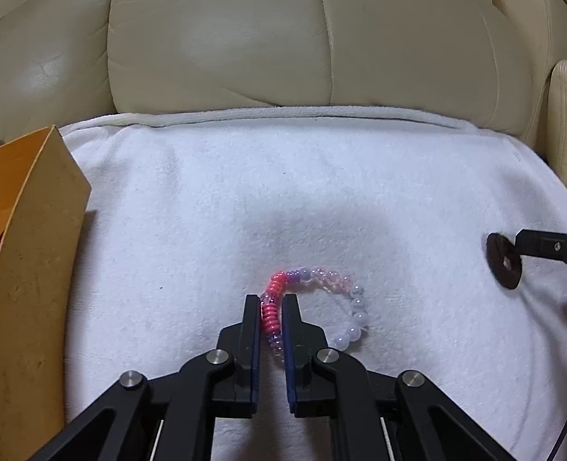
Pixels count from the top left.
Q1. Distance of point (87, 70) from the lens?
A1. 0.229 m from the camera.

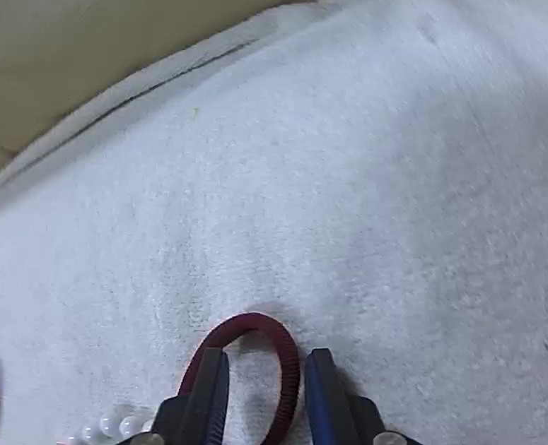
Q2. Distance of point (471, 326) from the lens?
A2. 0.115 m from the camera.

